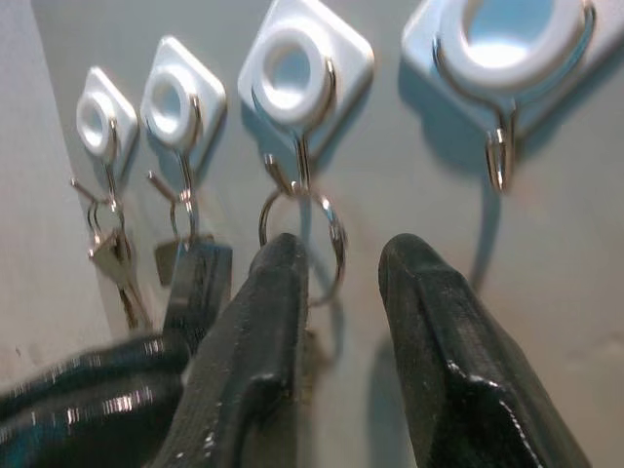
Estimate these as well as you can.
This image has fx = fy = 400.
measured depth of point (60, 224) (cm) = 26.5
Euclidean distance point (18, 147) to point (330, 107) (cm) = 26.5
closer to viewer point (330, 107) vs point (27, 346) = point (330, 107)
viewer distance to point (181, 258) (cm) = 16.1
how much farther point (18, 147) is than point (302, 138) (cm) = 14.7
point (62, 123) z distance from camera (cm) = 22.9
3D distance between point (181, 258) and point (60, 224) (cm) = 15.6
